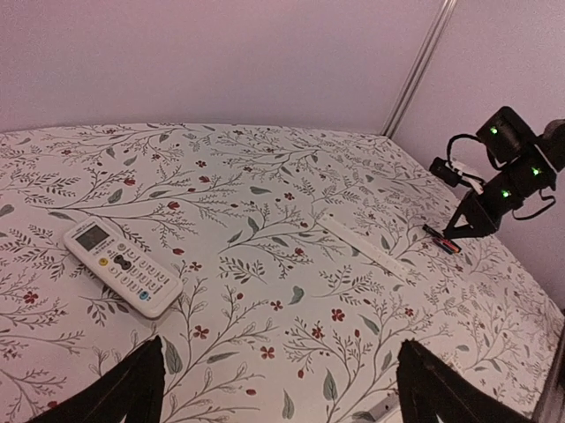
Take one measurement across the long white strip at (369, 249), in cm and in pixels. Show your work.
Physical span: about 14.9 cm
Opposite edges: (321, 217), (407, 275)
Span in pixels = sqrt((407 - 321)^2 + (275 - 217)^2) = 104 px
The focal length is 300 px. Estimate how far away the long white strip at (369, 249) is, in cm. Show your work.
Distance from the camera = focal length * physical span / span in pixels = 300 * 14.9 / 104 = 43.0 cm
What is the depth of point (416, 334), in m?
0.312
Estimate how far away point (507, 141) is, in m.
0.321
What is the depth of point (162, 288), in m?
0.244
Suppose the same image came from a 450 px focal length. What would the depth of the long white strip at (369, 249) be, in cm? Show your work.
Distance from the camera = focal length * physical span / span in pixels = 450 * 14.9 / 104 = 64.5 cm
